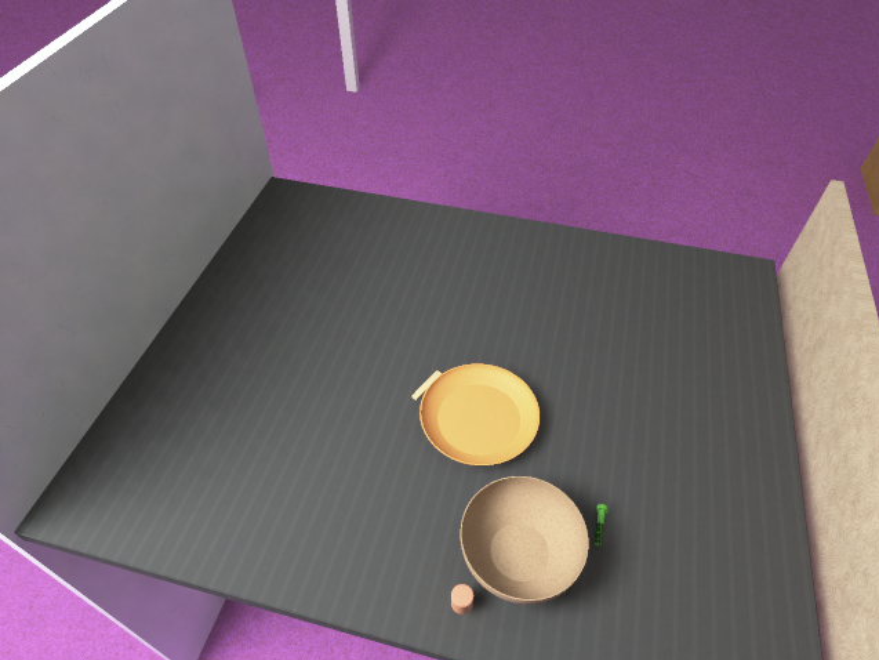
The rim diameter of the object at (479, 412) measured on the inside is 184mm.
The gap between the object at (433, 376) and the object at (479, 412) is 16mm.
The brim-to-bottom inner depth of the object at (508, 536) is 59mm.
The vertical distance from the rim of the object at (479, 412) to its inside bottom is 20mm.
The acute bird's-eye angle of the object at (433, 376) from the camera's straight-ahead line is 38 degrees.
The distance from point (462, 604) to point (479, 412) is 307mm.
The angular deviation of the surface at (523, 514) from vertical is 58 degrees.
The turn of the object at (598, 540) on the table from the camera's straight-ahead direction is 17 degrees.
